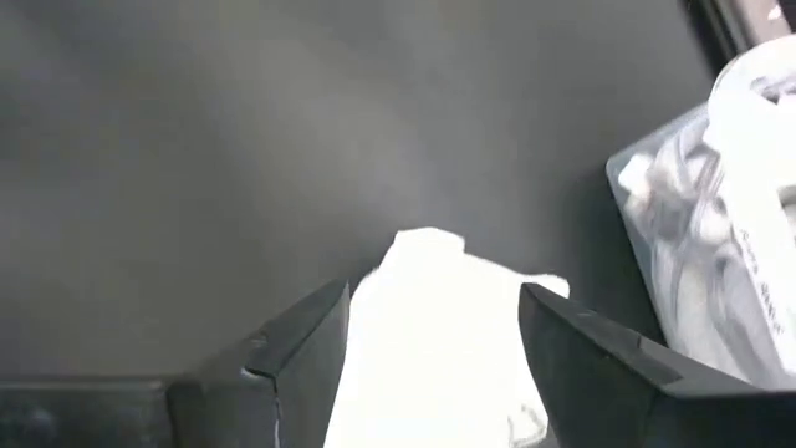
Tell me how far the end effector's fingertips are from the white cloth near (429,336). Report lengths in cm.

About 21.0 cm.

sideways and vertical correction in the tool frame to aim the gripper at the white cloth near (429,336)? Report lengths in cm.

Right: 1.2 cm; down: 13.1 cm.

